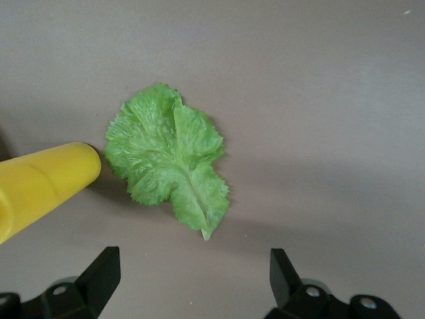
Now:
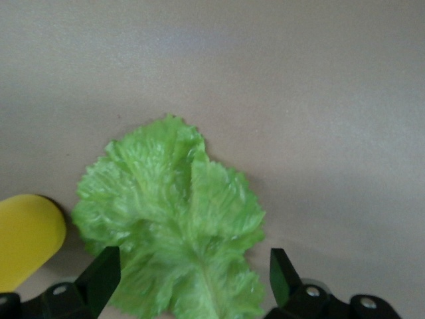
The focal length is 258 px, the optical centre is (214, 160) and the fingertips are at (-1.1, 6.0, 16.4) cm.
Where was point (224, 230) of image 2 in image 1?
[197, 149]
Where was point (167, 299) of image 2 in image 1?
[166, 194]
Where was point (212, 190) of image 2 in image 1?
[186, 123]
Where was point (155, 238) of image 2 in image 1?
[156, 161]
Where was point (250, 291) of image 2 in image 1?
[220, 191]
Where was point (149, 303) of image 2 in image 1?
[155, 197]
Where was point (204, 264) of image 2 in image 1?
[189, 175]
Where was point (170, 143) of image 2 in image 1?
[159, 99]
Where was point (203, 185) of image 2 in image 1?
[181, 121]
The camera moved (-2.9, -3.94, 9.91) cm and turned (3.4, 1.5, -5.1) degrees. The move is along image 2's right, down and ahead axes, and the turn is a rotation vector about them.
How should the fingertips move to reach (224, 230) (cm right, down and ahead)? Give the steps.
Match in image 1: (197, 149)
Lens distortion: small
Without the rotation = (197, 149) rotated by (-3.4, -1.5, 5.1) degrees = (191, 163)
Shift in y = 163 − 230 = -67 px
Pixels from centre = 163 − 160 = 3 px
Depth = (focal length × move down − pixels from centre × move ahead) / shift = (258 × (-3.94) − 3 × 9.91) / (-67) = (-1016.52 − 29.73) / (-67) = -1046.25 / (-67) = 15.6 cm
Right of the camera = (x − centre x) × depth / focal length = (224 − 214) × 15.6 / 258 = 0.6 cm
Down from the camera = (y − centre y) × depth / focal length = (230 − 160) × 15.6 / 258 = 4.2 cm
From the fingertips = (right, down, depth) − fingertips = (0.6, 4.2, 15.6) − (-1.1, 6.0, 16.4) = (1.7, -1.8, -0.8) cm
Between the fingers? maybe
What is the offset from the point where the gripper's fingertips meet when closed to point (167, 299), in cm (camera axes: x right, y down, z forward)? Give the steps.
Match in image 1: (166, 194)
Lens distortion: small
Without the rotation = (166, 194) rotated by (-3.4, -1.5, 5.1) degrees = (155, 205)
Shift in y = 205 − 299 = -94 px
Pixels from centre = 205 − 160 = 45 px
Depth = (focal length × move down − pixels from centre × move ahead) / shift = (258 × (-3.94) − 45 × 9.91) / (-94) = (-1016.52 − 445.95) / (-94) = -1462.47 / (-94) = 15.6 cm
Right of the camera = (x − centre x) × depth / focal length = (167 − 214) × 15.6 / 258 = -2.8 cm
Down from the camera = (y − centre y) × depth / focal length = (299 − 160) × 15.6 / 258 = 8.4 cm
From the fingertips = (right, down, depth) − fingertips = (-2.8, 8.4, 15.6) − (-1.1, 6.0, 16.4) = (-1.7, 2.4, -0.8) cm
Between the fingers? no
